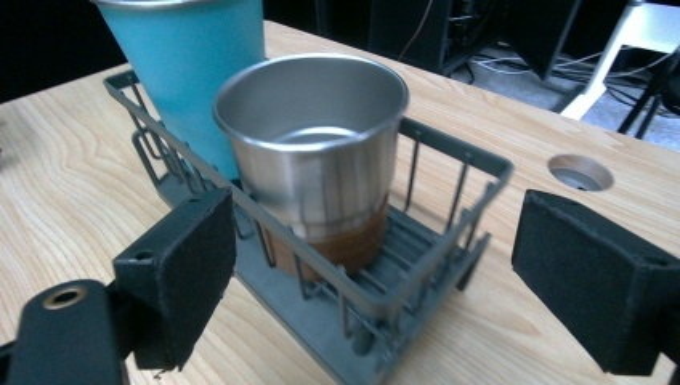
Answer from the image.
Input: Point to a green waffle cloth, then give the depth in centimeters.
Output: I don't see the green waffle cloth anywhere in the frame.
